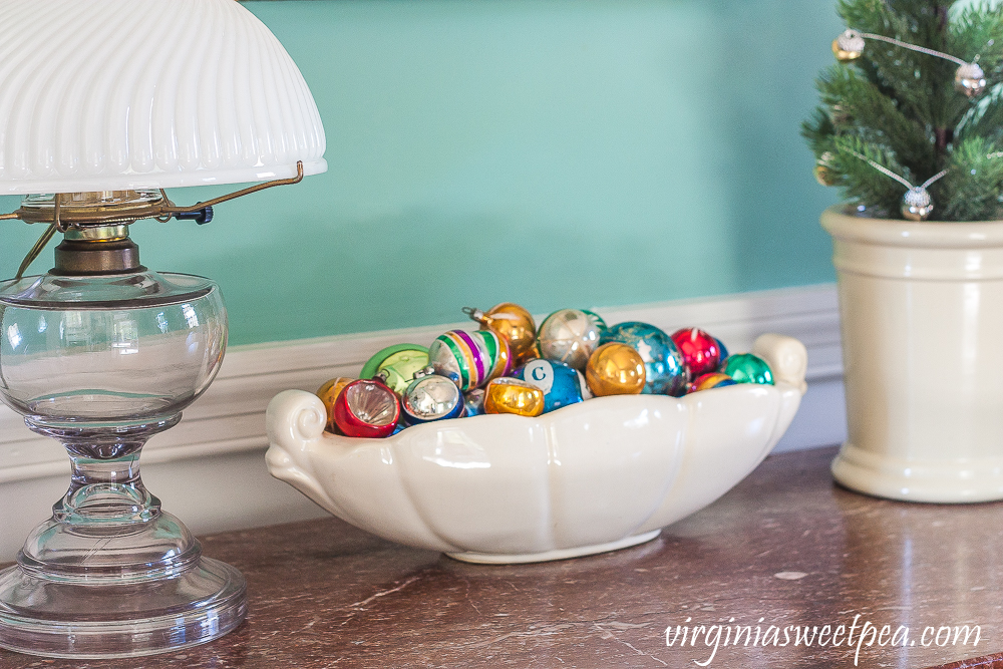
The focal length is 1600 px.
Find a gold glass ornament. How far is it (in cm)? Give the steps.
Pixel: (509, 328)
Edges: (466, 307), (535, 356)
Size in pixels = sqrt((535 - 466)**2 + (356 - 307)**2) = 85 px
True size ~ 5.9 cm
Depth = focal length * true size / size in pixels = 1600 * 5.9 / 85 = 111.1 cm
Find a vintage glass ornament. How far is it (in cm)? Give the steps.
Pixel: (653, 356)
Edges: (623, 323), (685, 392)
Size in pixels = sqrt((685 - 623)**2 + (392 - 323)**2) = 93 px
True size ~ 6.4 cm
Depth = focal length * true size / size in pixels = 1600 * 6.4 / 93 = 110.1 cm
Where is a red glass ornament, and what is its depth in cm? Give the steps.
Pixel: (366, 409)
Edges: (334, 410), (399, 408)
Size in pixels = sqrt((399 - 334)**2 + (410 - 408)**2) = 65 px
True size ~ 4.2 cm
Depth = focal length * true size / size in pixels = 1600 * 4.2 / 65 = 103.4 cm
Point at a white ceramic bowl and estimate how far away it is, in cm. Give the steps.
Pixel: (543, 466)
Edges: (274, 474), (779, 438)
Size in pixels = sqrt((779 - 274)**2 + (474 - 438)**2) = 506 px
True size ~ 32.8 cm
Depth = focal length * true size / size in pixels = 1600 * 32.8 / 506 = 103.7 cm
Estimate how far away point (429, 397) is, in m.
1.025
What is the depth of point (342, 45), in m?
1.157
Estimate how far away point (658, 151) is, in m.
1.275
